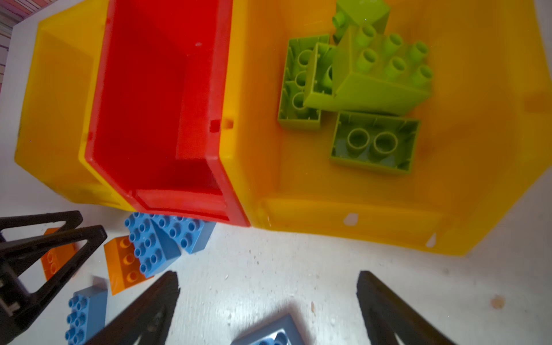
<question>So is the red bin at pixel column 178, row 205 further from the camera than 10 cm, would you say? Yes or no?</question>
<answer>yes</answer>
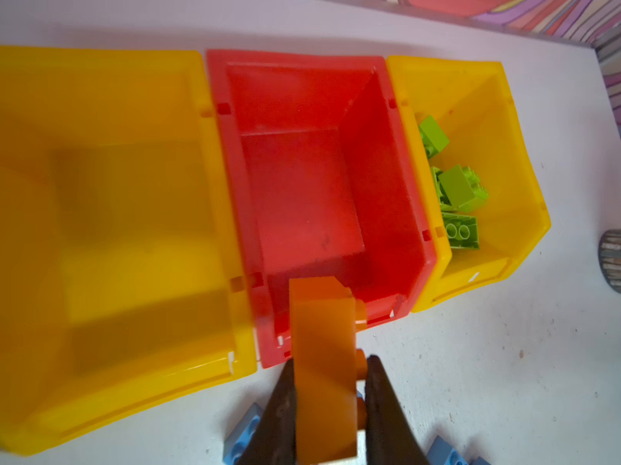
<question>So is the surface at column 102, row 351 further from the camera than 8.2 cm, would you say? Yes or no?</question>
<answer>yes</answer>
